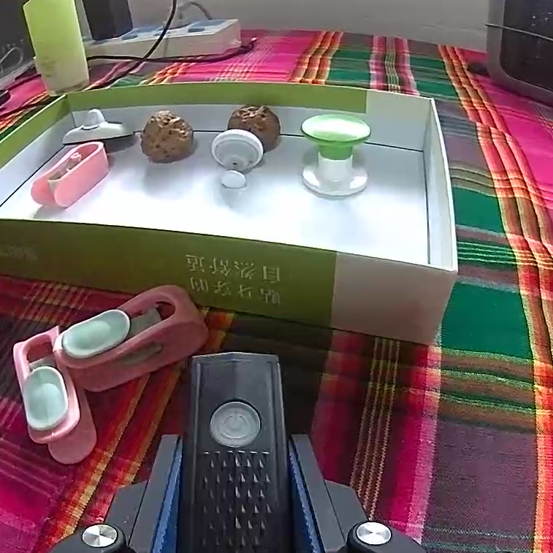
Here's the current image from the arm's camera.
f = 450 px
Q1. The round power button near (x=234, y=425) width?
A1. ~13mm

Q2. Quick one: depth of the black remote near (x=234, y=527)?
A2. ~98mm

Q3. What's the spatial distance between the round power button near (x=234, y=425) and the pink clip near (x=80, y=168)?
A3. ~180mm

